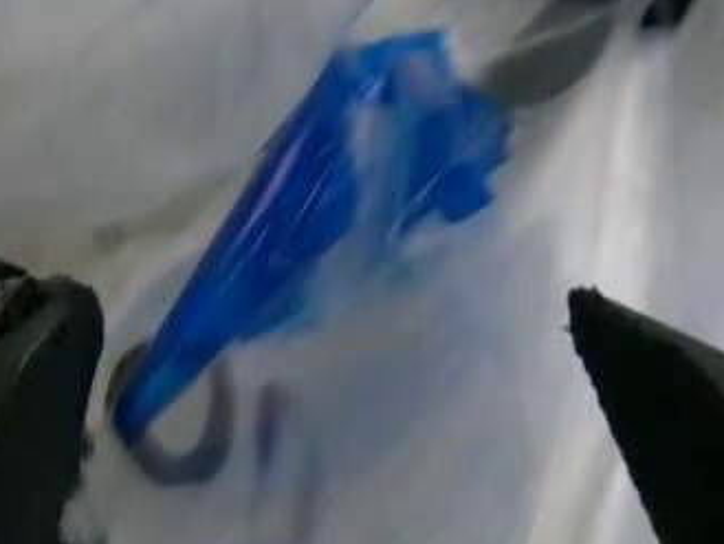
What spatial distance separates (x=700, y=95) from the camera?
0.259 m

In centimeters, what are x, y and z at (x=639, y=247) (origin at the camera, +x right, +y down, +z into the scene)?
(8.6, -0.5, 23.9)

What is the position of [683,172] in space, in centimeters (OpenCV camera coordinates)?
(10.6, -2.4, 25.7)

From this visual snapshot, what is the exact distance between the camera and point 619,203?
0.241 meters

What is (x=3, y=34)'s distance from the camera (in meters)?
0.261

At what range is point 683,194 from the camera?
25.7cm

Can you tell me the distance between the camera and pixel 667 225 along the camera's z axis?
25.6cm

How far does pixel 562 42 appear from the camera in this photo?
25.0 centimetres

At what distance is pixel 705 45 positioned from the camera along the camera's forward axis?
255mm

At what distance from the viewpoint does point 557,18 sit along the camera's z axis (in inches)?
9.88

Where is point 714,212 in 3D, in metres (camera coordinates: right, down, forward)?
(0.114, -0.014, 0.253)

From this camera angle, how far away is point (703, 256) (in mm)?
252
